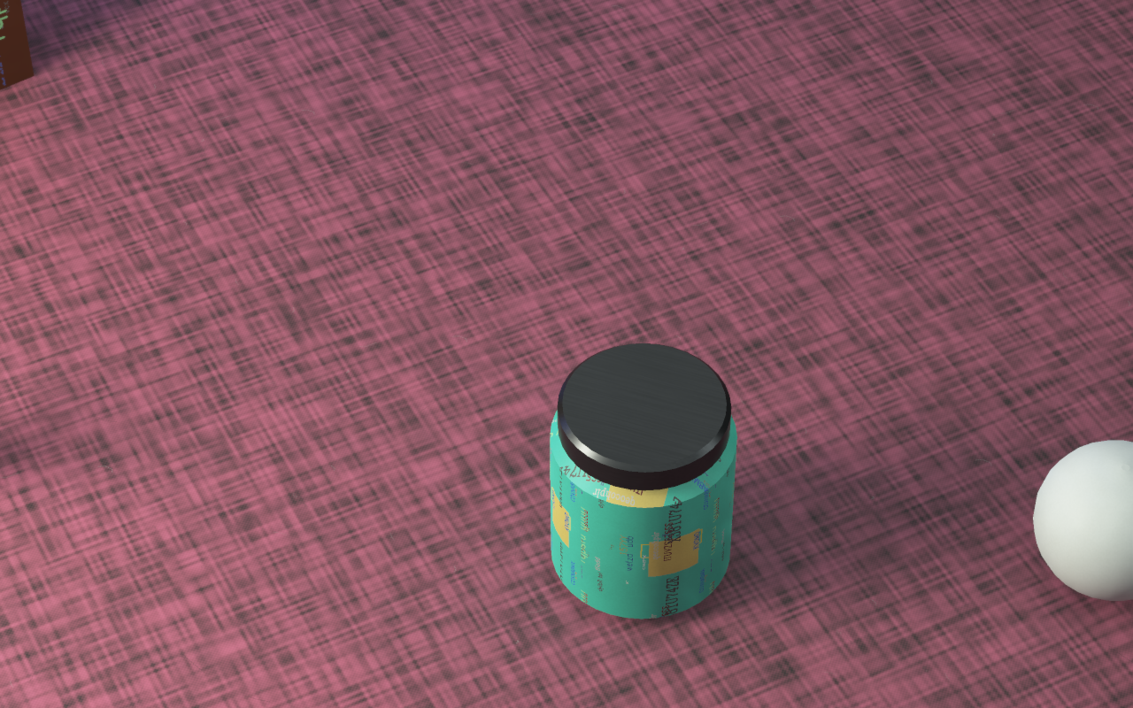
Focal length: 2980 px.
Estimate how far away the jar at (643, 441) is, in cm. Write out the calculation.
Real size: about 11.5 cm
Edges: (643, 343), (643, 618)
Apparent size = 618 - 343 = 275 px
Depth = focal length * real size / apparent size = 2980 * 11.5 / 275 = 124.6 cm
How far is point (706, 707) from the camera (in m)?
1.210
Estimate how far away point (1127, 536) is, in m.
1.201
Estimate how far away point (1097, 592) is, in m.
1.221
